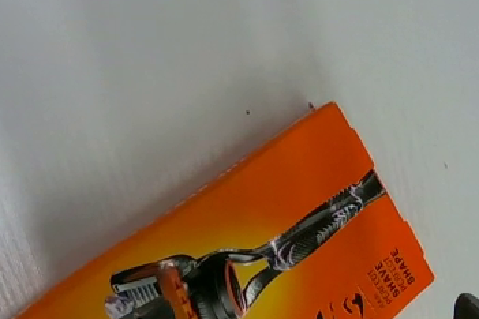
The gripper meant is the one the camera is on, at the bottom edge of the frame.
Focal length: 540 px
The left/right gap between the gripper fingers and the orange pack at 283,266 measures 0.011 meters left.
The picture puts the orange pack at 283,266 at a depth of 0.224 meters.
